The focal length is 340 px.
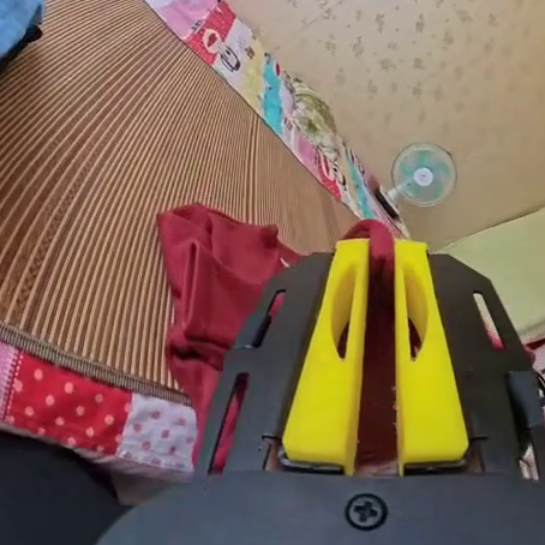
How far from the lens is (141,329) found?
1.148 feet

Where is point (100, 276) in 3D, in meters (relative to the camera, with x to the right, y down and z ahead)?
(-0.182, 0.007, 0.345)

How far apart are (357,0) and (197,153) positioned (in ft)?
4.465

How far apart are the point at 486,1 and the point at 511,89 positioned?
614mm

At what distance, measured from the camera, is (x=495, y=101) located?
161.5cm

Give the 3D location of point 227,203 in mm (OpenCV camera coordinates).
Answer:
(-85, -122, 617)

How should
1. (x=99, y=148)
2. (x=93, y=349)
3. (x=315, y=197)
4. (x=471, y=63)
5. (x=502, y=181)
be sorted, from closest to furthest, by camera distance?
1. (x=93, y=349)
2. (x=99, y=148)
3. (x=315, y=197)
4. (x=471, y=63)
5. (x=502, y=181)

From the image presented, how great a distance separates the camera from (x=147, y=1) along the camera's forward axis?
28.33 inches

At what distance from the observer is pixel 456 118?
1727mm

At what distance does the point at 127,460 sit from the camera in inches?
11.48

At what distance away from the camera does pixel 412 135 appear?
183.0 cm

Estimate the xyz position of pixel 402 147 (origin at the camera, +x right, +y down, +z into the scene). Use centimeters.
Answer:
(77.7, -78.2, 189.1)

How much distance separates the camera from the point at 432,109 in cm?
170.0

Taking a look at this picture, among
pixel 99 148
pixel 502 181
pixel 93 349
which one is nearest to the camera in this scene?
pixel 93 349

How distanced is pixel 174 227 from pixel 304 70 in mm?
1519

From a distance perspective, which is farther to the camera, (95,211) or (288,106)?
(288,106)

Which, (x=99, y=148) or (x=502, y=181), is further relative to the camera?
(x=502, y=181)

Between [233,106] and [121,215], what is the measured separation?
0.594m

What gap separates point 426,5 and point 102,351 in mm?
1922

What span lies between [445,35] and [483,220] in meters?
1.568

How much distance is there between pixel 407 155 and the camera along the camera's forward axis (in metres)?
1.718

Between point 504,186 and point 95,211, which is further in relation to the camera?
point 504,186

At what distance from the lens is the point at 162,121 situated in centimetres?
57.1
